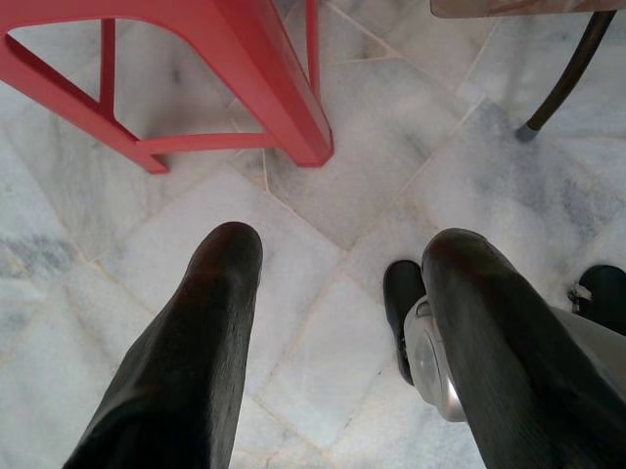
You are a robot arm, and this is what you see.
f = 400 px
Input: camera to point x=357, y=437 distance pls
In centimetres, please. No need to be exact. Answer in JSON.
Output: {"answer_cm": 64}
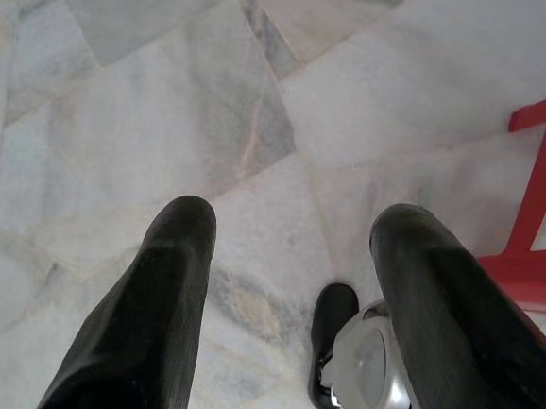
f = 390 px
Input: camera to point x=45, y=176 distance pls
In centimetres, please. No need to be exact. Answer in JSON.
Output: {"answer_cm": 72}
